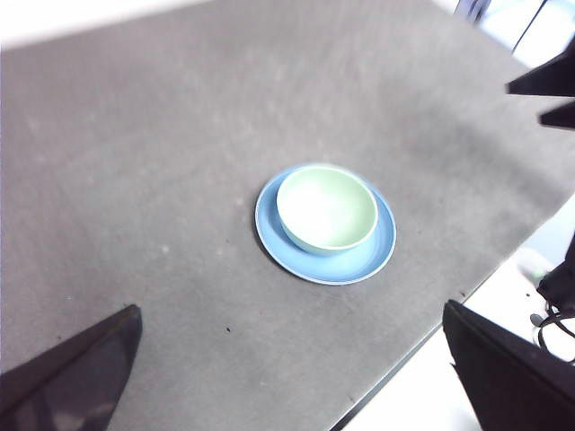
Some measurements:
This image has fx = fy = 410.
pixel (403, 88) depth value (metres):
0.81
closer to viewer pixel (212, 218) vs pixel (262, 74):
pixel (212, 218)
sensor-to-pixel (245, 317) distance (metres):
0.49
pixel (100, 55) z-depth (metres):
0.72
